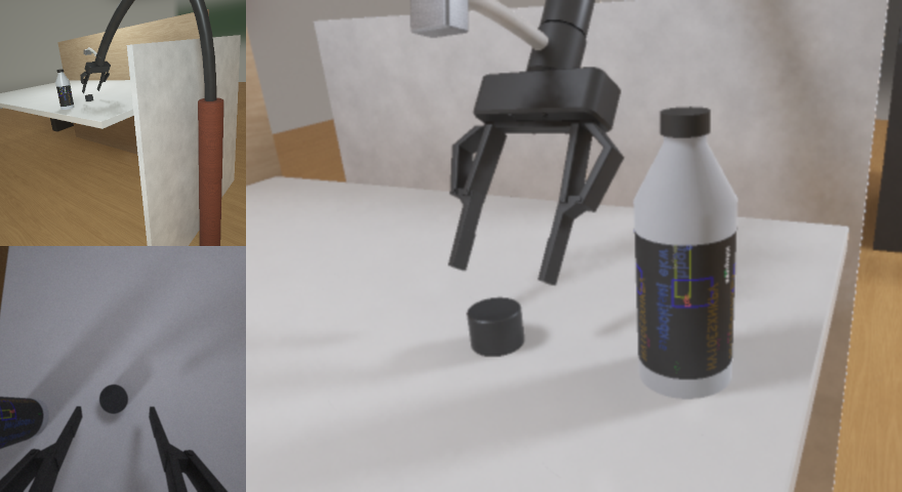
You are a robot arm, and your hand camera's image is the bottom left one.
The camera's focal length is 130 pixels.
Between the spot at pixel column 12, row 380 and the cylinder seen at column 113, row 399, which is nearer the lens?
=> The cylinder seen at column 113, row 399.
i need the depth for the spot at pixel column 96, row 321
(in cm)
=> Approximately 26.5 cm.
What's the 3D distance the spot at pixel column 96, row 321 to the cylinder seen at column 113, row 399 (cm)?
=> Approximately 15.9 cm.
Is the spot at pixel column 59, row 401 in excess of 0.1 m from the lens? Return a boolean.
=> True
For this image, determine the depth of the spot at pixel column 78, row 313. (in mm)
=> Approximately 273 mm.
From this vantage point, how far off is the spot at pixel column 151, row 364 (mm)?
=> Approximately 236 mm.
